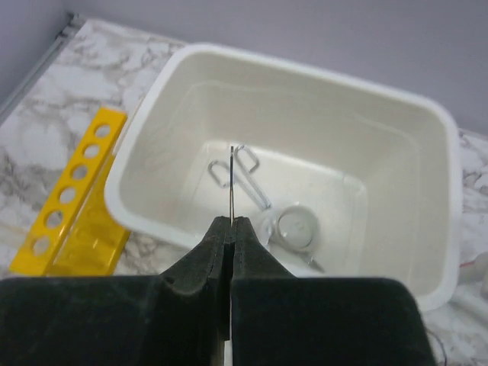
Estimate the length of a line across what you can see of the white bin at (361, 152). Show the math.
Real size: about 33.3 cm
Opposite edges: (130, 125), (460, 212)
Apparent size = sqrt((460 - 130)^2 + (212 - 125)^2) = 341 px
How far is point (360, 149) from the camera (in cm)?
42.1
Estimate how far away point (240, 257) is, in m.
0.092
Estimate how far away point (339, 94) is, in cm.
35.0
